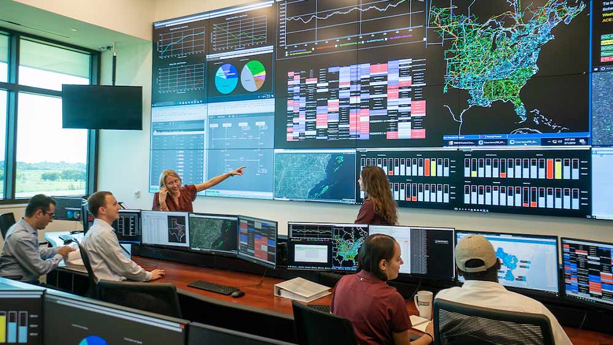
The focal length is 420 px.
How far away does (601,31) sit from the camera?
305 centimetres

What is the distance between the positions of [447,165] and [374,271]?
212 cm

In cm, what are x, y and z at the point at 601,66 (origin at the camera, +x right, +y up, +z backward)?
(213, 77, -305)

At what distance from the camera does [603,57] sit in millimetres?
3035

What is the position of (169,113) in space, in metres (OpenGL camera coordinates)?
(-1.78, 0.77, -5.48)

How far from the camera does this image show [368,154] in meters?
4.05

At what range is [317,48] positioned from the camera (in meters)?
4.34

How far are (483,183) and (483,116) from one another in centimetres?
55

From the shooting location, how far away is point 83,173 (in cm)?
619

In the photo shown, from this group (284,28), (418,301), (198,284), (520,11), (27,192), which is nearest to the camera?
(418,301)

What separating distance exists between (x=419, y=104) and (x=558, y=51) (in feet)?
3.66

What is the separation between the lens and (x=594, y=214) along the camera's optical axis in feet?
10.1

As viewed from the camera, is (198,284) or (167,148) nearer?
(198,284)

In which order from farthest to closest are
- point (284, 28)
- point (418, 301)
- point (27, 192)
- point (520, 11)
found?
point (27, 192) > point (284, 28) > point (520, 11) > point (418, 301)

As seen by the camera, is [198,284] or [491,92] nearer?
[198,284]

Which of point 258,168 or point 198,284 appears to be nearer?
point 198,284

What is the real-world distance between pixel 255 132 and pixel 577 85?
3.05 m

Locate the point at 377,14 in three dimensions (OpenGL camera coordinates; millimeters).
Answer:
(674, 1505, -4012)

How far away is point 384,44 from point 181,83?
2717 millimetres

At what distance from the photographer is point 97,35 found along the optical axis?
5.47m

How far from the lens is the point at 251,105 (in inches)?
189

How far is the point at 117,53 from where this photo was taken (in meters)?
6.00

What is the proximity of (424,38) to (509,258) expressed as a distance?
7.48ft
